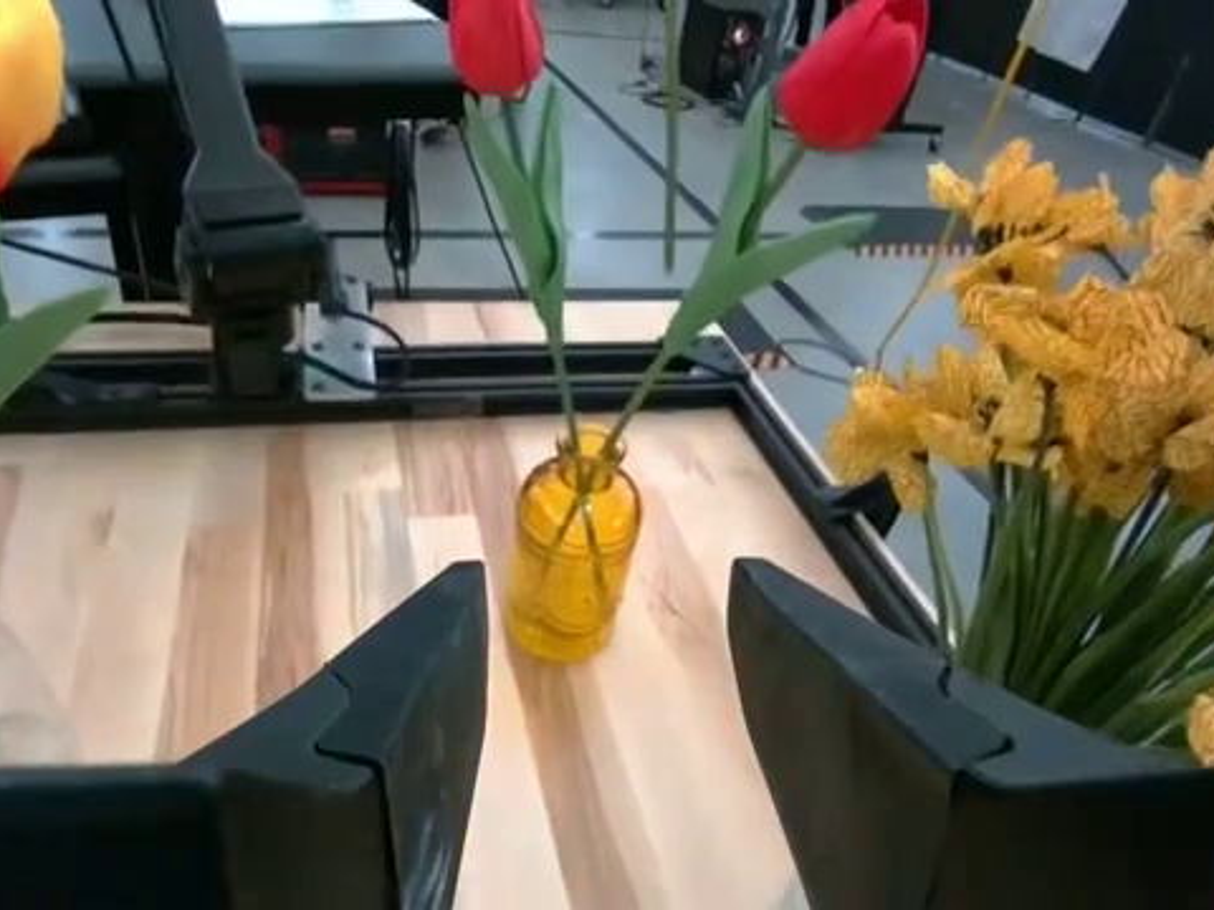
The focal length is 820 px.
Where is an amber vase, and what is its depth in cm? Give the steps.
Pixel: (580, 514)
Opposite edges: (517, 537), (633, 551)
Span in pixels = sqrt((633 - 517)**2 + (551 - 537)**2) = 117 px
Actual span ~ 6.1 cm
Depth = focal length * actual span / span in pixels = 820 * 6.1 / 117 = 42.8 cm
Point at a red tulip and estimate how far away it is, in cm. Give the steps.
Pixel: (502, 41)
Opposite edges: (451, 49), (542, 49)
Span in pixels = 542 - 451 = 91 px
Actual span ~ 3.2 cm
Depth = focal length * actual span / span in pixels = 820 * 3.2 / 91 = 28.8 cm
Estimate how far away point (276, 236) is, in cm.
50.5
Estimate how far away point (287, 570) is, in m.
0.486
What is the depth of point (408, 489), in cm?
55.7
